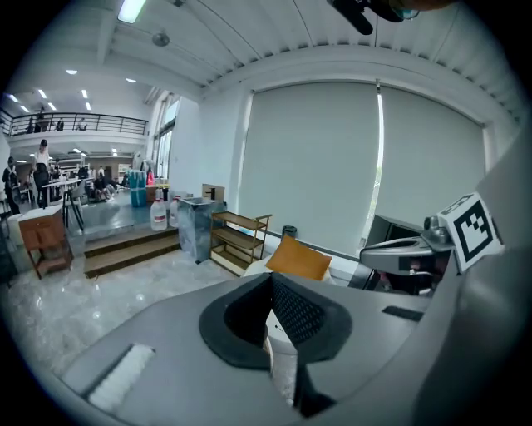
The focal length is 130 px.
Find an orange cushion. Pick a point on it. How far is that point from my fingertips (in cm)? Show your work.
Where the fingertips would meet: pixel (276, 270), depth ≈ 11.0 cm
Orange cushion: pixel (293, 258), depth ≈ 115.1 cm
Ahead = object depth − fingertip depth = 115.1 − 11.0 = 104.1 cm
Right of the fingertips ≈ 23.1 cm
Down from the fingertips ≈ 38.4 cm
Distance = √(ahead² + right² + down²) = √(104.1² + 23.1² + 38.4²) = 113.3 cm
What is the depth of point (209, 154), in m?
1.796
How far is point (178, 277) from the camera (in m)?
1.155
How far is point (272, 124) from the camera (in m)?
1.468
